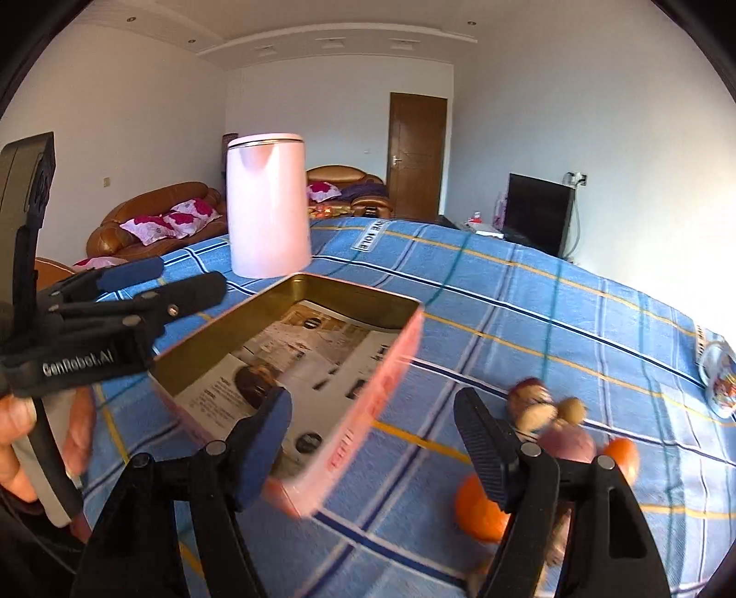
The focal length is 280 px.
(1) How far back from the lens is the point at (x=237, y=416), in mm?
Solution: 187 mm
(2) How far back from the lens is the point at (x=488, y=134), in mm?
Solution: 2345 mm
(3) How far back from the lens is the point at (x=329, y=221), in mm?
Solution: 539 mm
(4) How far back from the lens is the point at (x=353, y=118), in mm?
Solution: 3444 mm
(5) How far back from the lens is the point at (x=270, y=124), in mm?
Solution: 3372 mm
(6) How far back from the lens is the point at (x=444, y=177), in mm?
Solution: 3990 mm
